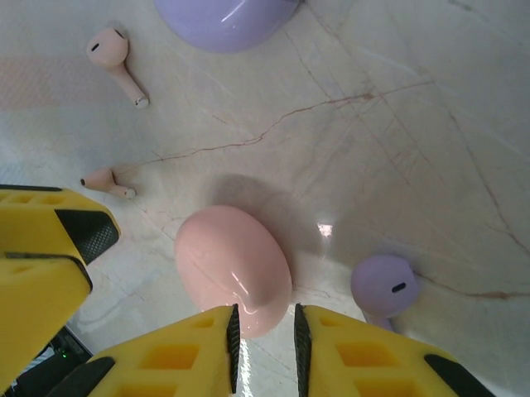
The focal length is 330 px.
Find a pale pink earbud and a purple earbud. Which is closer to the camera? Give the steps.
Pale pink earbud: pixel (108, 50), depth ~ 12.5 cm
Purple earbud: pixel (385, 287), depth ~ 8.0 cm
Comparison: 8.0 < 12.5
Closer: purple earbud
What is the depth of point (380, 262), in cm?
8.3
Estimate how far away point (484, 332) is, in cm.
7.7
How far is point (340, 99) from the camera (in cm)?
8.1
